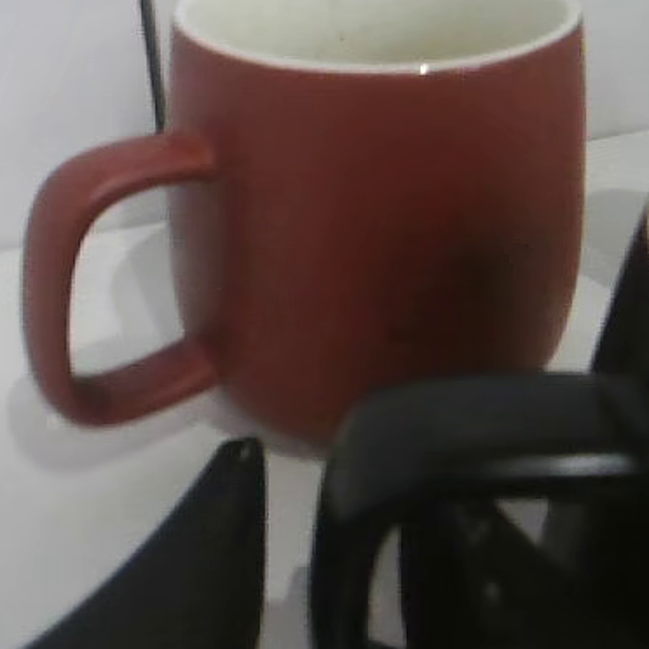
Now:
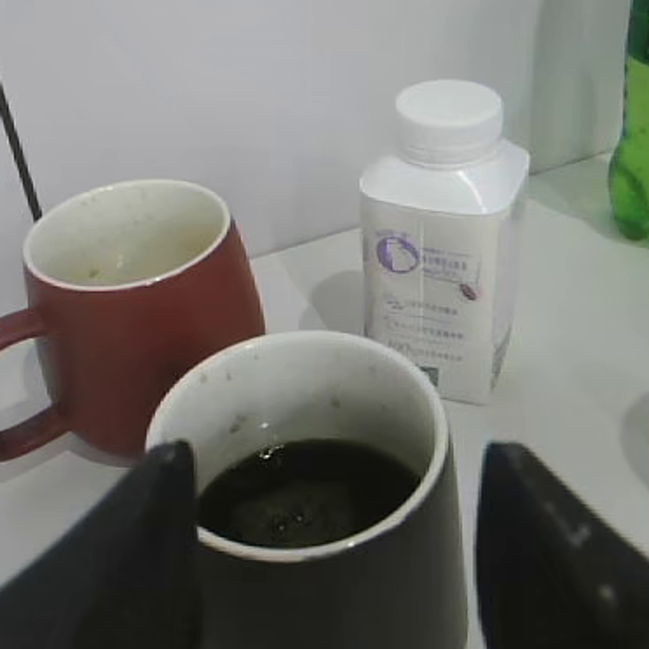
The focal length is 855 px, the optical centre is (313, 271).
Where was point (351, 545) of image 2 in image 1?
out of view
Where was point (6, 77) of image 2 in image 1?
out of view
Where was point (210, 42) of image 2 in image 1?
out of view
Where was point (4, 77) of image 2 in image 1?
out of view
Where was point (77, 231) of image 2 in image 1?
[246, 31]
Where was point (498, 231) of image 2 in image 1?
out of view
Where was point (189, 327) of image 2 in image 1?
[495, 185]
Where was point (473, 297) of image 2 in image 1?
out of view
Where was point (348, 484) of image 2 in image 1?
out of view
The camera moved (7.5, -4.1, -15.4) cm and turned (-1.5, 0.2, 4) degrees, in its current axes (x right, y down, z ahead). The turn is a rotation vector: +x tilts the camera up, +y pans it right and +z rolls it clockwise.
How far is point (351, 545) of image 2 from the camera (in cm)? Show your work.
Same point in image 1: out of view, so can't triangulate
Estimated depth ≈ 19.7 cm
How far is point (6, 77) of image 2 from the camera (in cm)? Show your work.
Same point in image 1: out of view, so can't triangulate
Estimated depth ≈ 35.9 cm
